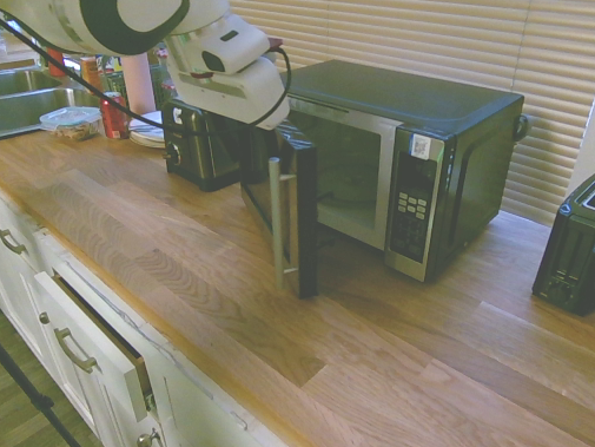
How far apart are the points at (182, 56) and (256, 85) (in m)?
0.095
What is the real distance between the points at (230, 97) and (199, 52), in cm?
7.0
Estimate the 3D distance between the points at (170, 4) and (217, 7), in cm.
7.3
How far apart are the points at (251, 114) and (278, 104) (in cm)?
4.0
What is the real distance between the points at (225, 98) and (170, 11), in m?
0.141
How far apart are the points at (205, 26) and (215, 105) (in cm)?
12.0
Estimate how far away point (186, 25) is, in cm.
50.3
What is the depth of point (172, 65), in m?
0.618
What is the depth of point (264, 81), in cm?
52.3
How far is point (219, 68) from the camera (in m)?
0.514
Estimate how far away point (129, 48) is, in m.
0.446
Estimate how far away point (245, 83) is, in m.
0.513
